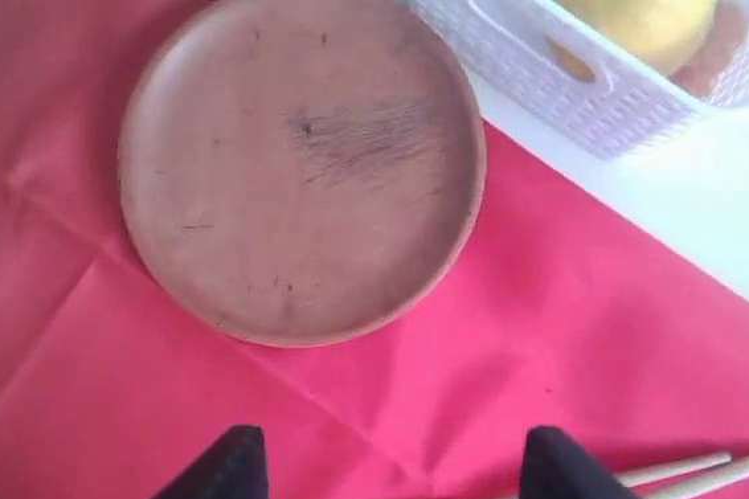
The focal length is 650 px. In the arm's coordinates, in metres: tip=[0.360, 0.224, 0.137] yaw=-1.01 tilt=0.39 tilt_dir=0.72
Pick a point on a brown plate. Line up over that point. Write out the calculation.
Brown plate: pixel (302, 151)
Where the gripper would land: (411, 385)
Offset right in the picture ≈ -0.048 m
Offset up in the picture ≈ 0.098 m
Picture right, in the arm's axes = (cos(yaw), sin(yaw)) = (cos(-1.01), sin(-1.01)) = (0.532, -0.847)
Picture up, in the arm's axes = (-sin(yaw), cos(yaw)) = (0.847, 0.532)
Move = offset right * picture right + offset up * picture up = -0.048 * (0.532, -0.847) + 0.098 * (0.847, 0.532) = (0.057, 0.093) m
New position = tip + move = (0.360, 0.224) + (0.057, 0.093) = (0.417, 0.317) m
Distance to move = sqrt(0.057^2 + 0.093^2) = 0.109 m
Already lined up (within 0.02 m)? 0.109 >= 0.02, so no
